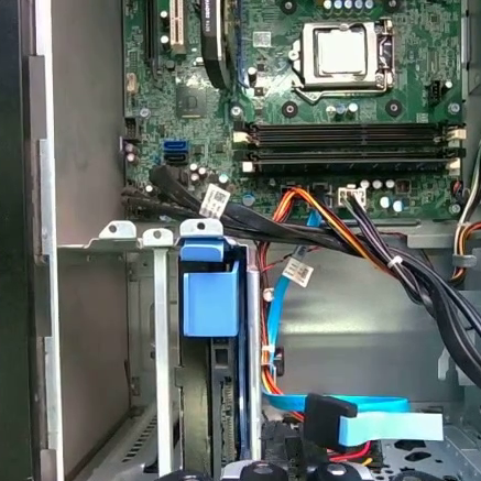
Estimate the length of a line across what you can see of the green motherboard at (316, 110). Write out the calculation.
Physical size ≈ 24.6 cm
Endpoints: (124, 110), (461, 110)
Size in the image = 461 − 124 = 337 px
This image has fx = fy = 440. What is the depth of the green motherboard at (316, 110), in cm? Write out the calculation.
Depth = focal length × physical size / size in the image = 440 × 24.6 / 337 = 32.1 cm
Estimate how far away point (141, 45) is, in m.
0.32
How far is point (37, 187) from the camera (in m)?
0.17
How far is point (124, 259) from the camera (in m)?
0.33
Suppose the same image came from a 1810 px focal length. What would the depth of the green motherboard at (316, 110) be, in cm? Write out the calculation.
Depth = focal length × physical size / size in the image = 1810 × 24.6 / 337 = 132.1 cm
